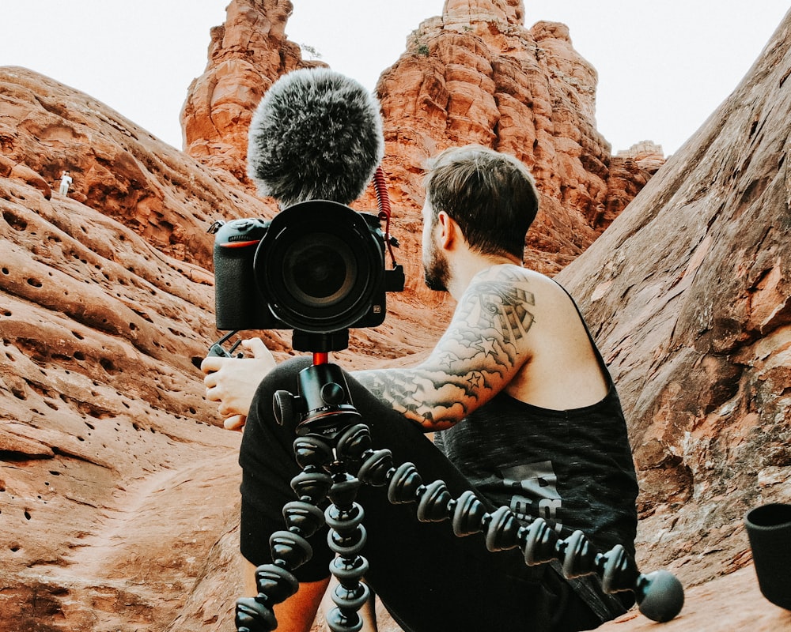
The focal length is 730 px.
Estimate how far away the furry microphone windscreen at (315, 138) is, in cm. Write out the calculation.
Edge pixels: (315, 67), (315, 200)
Actual span ≈ 11.9 cm
Apparent span = 200 - 67 = 133 px
Distance = focal length * actual span / apparent span = 730 * 11.9 / 133 = 65.3 cm
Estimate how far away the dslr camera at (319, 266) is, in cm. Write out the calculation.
Edge pixels: (214, 268), (402, 268)
Actual span ≈ 13.6 cm
Apparent span = 402 - 214 = 188 px
Distance = focal length * actual span / apparent span = 730 * 13.6 / 188 = 52.8 cm
